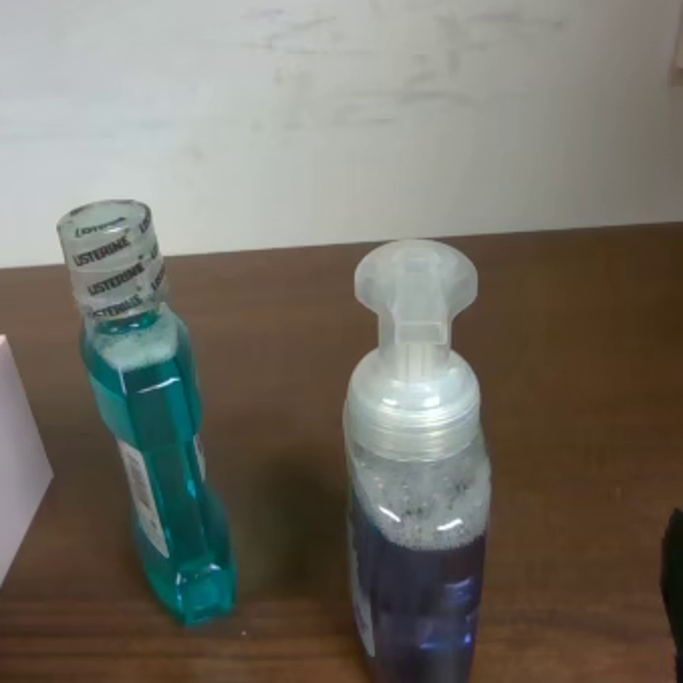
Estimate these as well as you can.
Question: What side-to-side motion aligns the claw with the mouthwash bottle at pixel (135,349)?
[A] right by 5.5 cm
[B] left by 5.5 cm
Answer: [B]

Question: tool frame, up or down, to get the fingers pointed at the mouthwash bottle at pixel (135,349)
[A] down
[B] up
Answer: [A]

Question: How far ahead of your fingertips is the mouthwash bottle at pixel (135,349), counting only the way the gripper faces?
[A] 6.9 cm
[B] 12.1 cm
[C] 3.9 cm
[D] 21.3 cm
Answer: [B]

